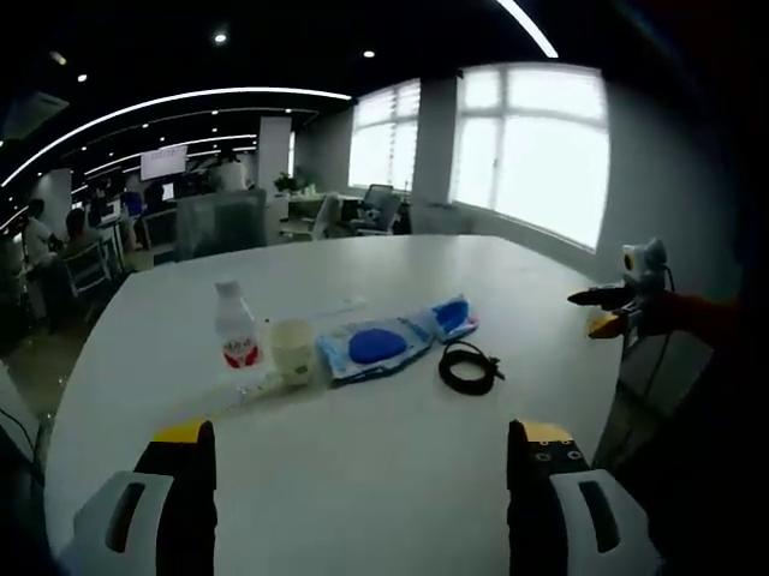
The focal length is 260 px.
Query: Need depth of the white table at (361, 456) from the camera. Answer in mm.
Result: About 264 millimetres.
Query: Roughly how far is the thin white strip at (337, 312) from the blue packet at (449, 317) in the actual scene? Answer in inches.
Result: Roughly 9 inches in a straight line.
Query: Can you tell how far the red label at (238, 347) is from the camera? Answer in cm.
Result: Depth: 29 centimetres.
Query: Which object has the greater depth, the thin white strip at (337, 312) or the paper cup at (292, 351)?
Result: The thin white strip lies farther out.
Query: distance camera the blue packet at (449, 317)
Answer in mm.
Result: It's about 505 millimetres away.
